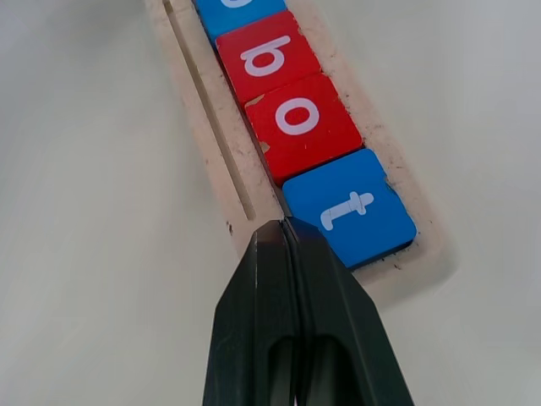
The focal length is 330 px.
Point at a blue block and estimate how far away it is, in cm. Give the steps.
Location: (344, 198)
Edges: (328, 164), (372, 260)
Span in the image = sqrt((372 - 328)^2 + (260 - 164)^2) = 106 px
Real span: about 3.2 cm
Depth = focal length * real span / span in the image = 330 * 3.2 / 106 = 10.0 cm
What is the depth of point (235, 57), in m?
0.106
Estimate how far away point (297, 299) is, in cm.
6.2
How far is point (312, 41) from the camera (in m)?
0.114
